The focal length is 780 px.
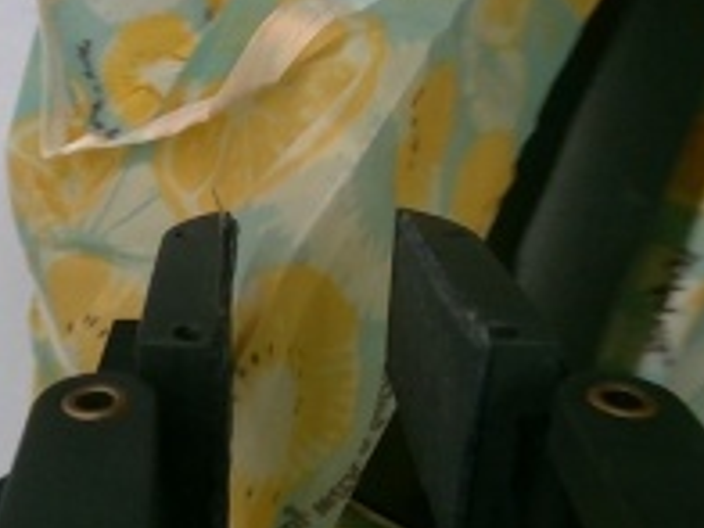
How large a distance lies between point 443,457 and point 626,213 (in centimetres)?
11.8

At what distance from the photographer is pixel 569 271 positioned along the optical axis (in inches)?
7.28

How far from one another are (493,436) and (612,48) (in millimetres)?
149

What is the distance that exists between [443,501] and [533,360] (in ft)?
0.065

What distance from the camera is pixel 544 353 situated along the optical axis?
0.259ft

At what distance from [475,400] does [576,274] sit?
0.112m

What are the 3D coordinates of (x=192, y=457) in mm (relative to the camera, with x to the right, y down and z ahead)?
(-16, 20, 78)

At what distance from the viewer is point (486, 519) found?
0.084 m

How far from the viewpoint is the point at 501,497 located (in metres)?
0.083

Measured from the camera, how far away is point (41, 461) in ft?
0.197

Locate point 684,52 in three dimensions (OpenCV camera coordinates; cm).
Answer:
(8.1, -5.2, 20.4)

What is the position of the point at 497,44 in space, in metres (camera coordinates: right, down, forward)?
(0.030, -0.047, 0.170)

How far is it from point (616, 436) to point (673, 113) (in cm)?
14.9

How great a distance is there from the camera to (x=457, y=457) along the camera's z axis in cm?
8.3

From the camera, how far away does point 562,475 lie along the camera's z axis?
71mm

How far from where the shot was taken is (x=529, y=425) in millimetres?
80

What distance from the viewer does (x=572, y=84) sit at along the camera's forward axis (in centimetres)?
19.8
